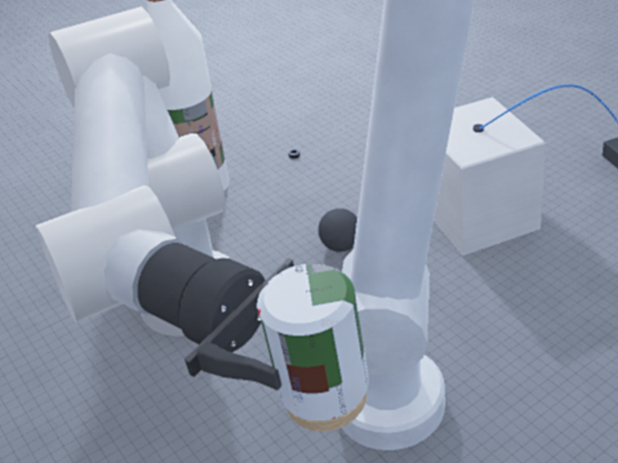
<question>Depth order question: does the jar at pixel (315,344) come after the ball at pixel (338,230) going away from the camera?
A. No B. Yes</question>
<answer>A</answer>
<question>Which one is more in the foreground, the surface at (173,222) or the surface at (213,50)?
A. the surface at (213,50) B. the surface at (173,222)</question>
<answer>B</answer>
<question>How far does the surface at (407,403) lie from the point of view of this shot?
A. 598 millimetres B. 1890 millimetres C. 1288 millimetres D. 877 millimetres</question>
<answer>D</answer>
